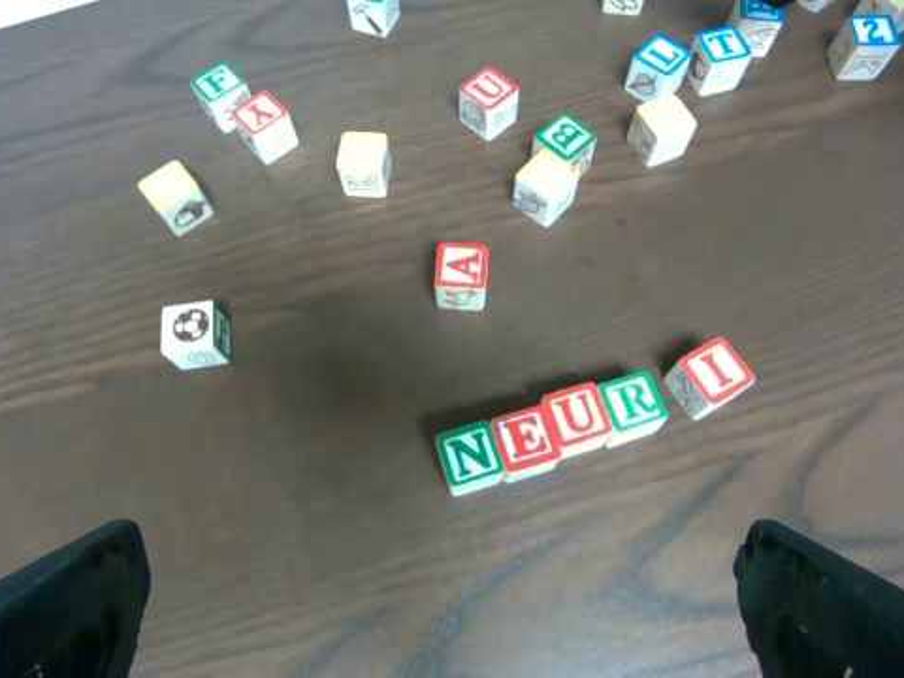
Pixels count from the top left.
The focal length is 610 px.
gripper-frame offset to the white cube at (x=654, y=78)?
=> Roughly 15.0 centimetres right, 5.0 centimetres up and 38.3 centimetres forward.
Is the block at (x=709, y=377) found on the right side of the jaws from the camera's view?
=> yes
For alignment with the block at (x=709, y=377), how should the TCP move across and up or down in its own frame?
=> The alignment correction needed for the block at (x=709, y=377) in the tool frame is 14.5 centimetres right and 8.9 centimetres down.
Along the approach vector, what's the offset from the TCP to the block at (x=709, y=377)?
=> The block at (x=709, y=377): 21.2 centimetres.
